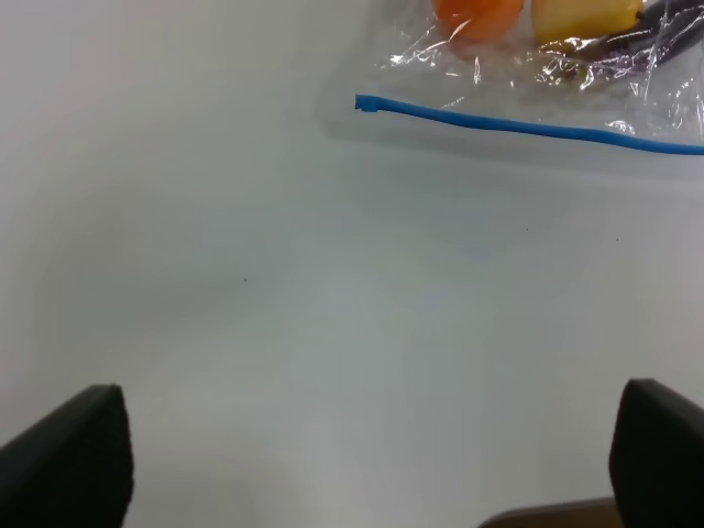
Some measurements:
Query: What's the depth to the spot at pixel 252,298? Answer in centimeters.
Result: Approx. 42.6 cm
Query: i need the depth for the spot at pixel 490,278
Answer in centimeters.
Result: Approx. 43.9 cm
Query: closer one? the spot at pixel 329,68 / the spot at pixel 518,402
Result: The spot at pixel 518,402
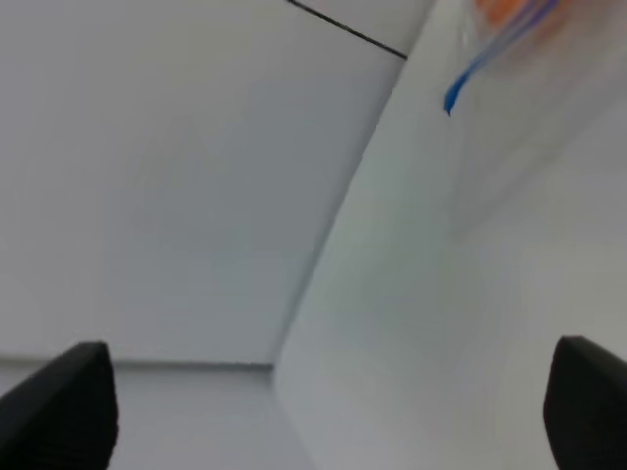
Query: What's the depth to the spot at pixel 120,160? Answer in centimeters.
Result: Approx. 50.9 cm
Query: i need the depth for the spot at pixel 421,253
Answer in centimeters.
Result: Approx. 51.7 cm
Query: closer one? the spot at pixel 590,171 / the spot at pixel 271,104
Result: The spot at pixel 590,171
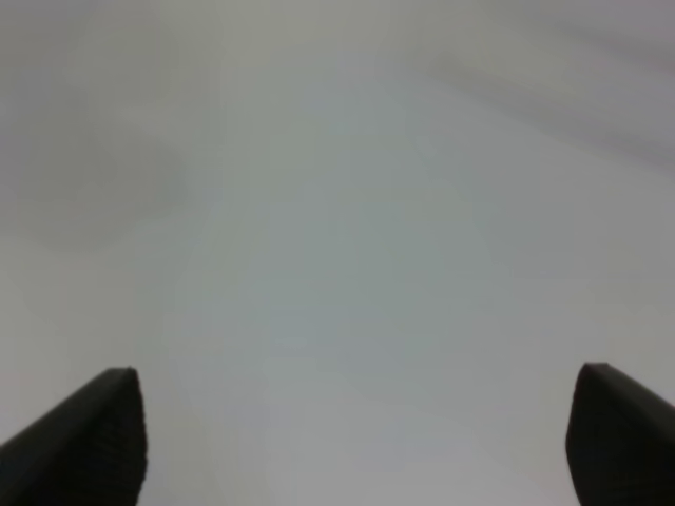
Query: What's the depth to the spot at pixel 94,229? Answer in centimeters.
Result: Approx. 23.4 cm
Query: i need the depth for the spot at pixel 416,315
Answer in centimeters.
Result: Approx. 23.3 cm
